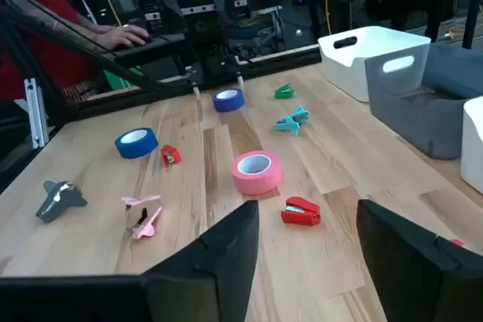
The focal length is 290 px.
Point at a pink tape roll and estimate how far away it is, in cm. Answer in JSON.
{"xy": [256, 170], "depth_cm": 36.7}
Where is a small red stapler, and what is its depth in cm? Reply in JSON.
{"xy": [301, 214], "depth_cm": 29.0}
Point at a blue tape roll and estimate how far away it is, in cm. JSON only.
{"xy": [137, 142], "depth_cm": 46.6}
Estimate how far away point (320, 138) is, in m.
0.432
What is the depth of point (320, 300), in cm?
22.9
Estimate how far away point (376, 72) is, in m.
0.463
